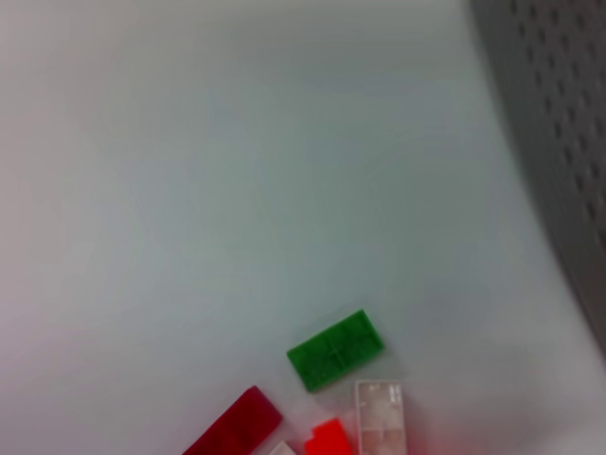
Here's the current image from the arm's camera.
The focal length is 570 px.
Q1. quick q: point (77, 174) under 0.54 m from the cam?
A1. yes

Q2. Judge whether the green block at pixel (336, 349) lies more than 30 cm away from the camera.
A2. no

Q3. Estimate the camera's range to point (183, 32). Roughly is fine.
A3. Close to 25 cm.

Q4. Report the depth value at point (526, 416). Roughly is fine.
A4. I'd estimate 21 cm.

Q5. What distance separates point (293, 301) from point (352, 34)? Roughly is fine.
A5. Around 12 cm.

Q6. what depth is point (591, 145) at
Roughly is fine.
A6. The camera is 19 cm from point (591, 145).

